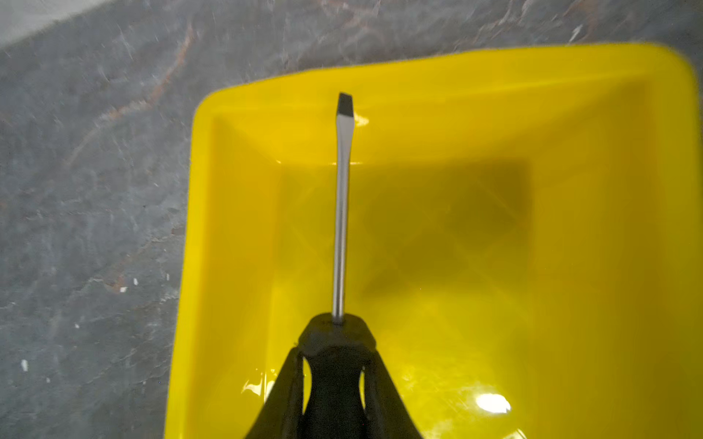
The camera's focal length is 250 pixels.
Pixel [199, 15] is at a depth of 22 centimetres.
Judging by eye, pixel [177, 158] is 21 centimetres from the camera.
From the viewpoint of this photo, pixel [147, 303] is 21 centimetres away.
The camera depth at pixel [212, 37] is 21 centimetres.
When pixel [612, 131] and pixel [308, 315] are compared by distance to the camera, the closer is pixel [612, 131].
The range from the camera to pixel [484, 199] is 15 centimetres.
